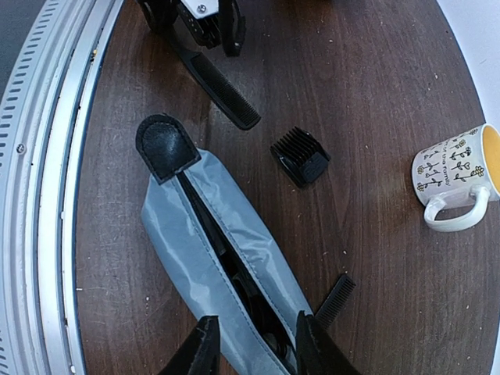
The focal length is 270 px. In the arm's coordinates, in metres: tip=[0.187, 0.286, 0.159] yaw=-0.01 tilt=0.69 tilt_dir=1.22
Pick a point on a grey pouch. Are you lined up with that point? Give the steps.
Grey pouch: at (221, 257)
Spot straight below the gripper: (230, 298)
Gap right in the image ≈ -0.005 m
Gap up in the image ≈ 0.025 m
Image right, in the arm's axes = (cos(yaw), sin(yaw)) = (cos(-0.01), sin(-0.01)) = (1.000, -0.010)
Image up, in the arm's axes = (-sin(yaw), cos(yaw)) = (0.010, 1.000)
Move = gap right * image right + gap up * image up = -0.005 * (1.000, -0.010) + 0.025 * (0.010, 1.000) = (-0.005, 0.025) m
Target = tip + move = (0.187, 0.286) + (-0.005, 0.025) = (0.182, 0.311) m
Distance to move = sqrt((-0.005)^2 + 0.025^2) = 0.025 m
Lined up (within 0.02 m)? 0.025 >= 0.02, so no
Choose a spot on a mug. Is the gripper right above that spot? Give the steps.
Mug: at (455, 173)
Spot straight below the gripper: (230, 298)
Gap right in the image ≈ 0.250 m
Gap up in the image ≈ 0.096 m
Image right, in the arm's axes = (cos(yaw), sin(yaw)) = (cos(-0.01), sin(-0.01)) = (1.000, -0.010)
Image up, in the arm's axes = (-sin(yaw), cos(yaw)) = (0.010, 1.000)
Move = gap right * image right + gap up * image up = 0.250 * (1.000, -0.010) + 0.096 * (0.010, 1.000) = (0.251, 0.093) m
Target = tip + move = (0.187, 0.286) + (0.251, 0.093) = (0.438, 0.379) m
Distance to move = sqrt(0.251^2 + 0.093^2) = 0.268 m
Lined up (within 0.02 m)? 0.268 >= 0.02, so no
